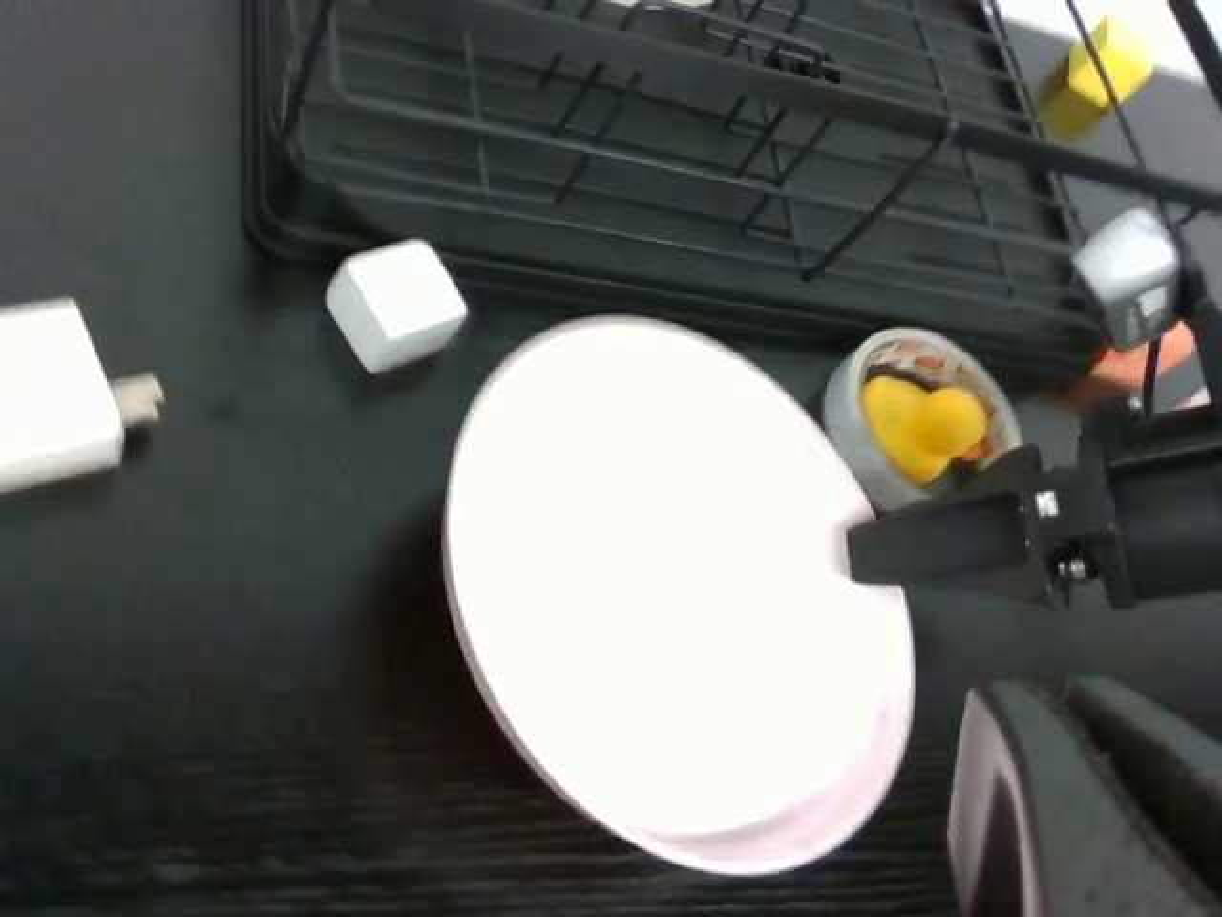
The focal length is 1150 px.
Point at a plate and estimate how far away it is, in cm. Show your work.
Position in the image: (669, 595)
Opposite edges: (568, 324), (778, 871)
Apparent size = √((778 − 568)² + (871 − 324)²) = 586 px
Real size ≈ 18.1 cm
Depth = focal length × real size / apparent size = 1150 × 18.1 / 586 = 35.5 cm
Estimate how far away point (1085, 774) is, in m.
0.090
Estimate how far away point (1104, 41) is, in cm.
72.0
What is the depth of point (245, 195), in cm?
43.6
